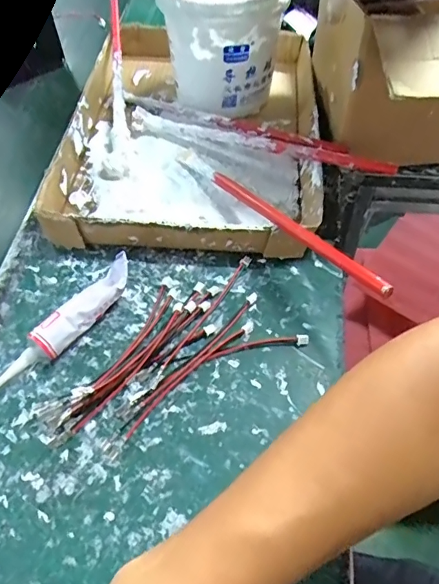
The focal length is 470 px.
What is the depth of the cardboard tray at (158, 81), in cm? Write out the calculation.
Opposite edges: (36, 198), (323, 198)
True size ≈ 29.0 cm
Apparent size = 323 − 36 = 287 px
Distance from the camera = focal length × true size ÷ apparent size = 470 × 29.0 ÷ 287 = 47.5 cm
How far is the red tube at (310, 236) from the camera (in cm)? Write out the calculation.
Opposite edges: (213, 176), (391, 294)
True size ≈ 16.2 cm
Apparent size = √((391 − 213)² + (294 − 176)²) = 214 px
Distance from the camera = focal length × true size ÷ apparent size = 470 × 16.2 ÷ 214 = 35.6 cm
